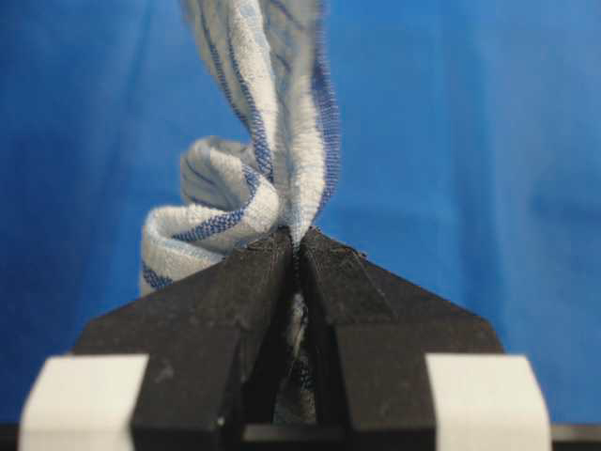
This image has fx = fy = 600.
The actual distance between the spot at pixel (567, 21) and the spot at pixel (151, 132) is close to three hundred ninety millimetres.
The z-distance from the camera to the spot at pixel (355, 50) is five hundred thirty-one millimetres.
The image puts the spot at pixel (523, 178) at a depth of four hundred sixty-five millimetres.
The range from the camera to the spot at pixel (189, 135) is four hundred eighty-nine millimetres.
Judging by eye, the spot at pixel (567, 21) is five hundred forty-six millimetres from the camera.
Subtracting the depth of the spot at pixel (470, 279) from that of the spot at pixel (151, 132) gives three hundred seventy-five millimetres.
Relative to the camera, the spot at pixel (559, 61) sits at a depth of five hundred twenty-three millimetres.
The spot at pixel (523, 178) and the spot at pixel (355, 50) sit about one hundred eighty-four millimetres from each other.
